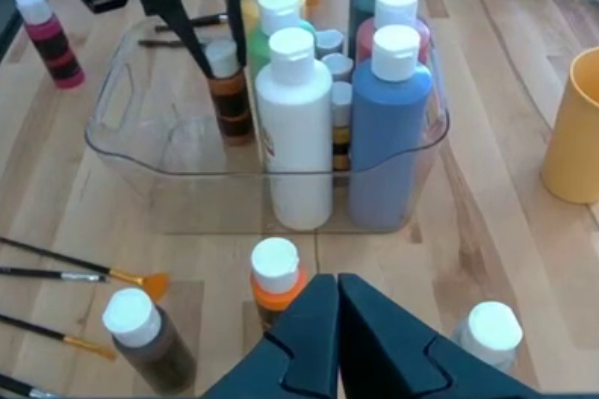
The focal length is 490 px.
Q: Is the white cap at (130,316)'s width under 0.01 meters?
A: no
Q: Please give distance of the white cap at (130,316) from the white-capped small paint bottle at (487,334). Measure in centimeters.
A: 18.6 centimeters
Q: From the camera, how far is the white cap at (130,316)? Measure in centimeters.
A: 26.1 centimeters
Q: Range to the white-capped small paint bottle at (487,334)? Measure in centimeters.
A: 24.4 centimeters
